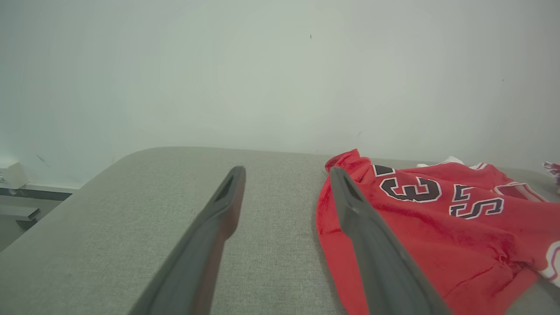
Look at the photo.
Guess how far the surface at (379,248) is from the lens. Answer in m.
approx. 0.067m

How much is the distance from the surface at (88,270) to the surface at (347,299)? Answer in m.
approx. 0.269m

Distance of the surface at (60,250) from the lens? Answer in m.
approx. 0.235m

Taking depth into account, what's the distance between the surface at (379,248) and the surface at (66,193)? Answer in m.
approx. 1.054m

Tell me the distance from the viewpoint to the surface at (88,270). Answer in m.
approx. 0.216m

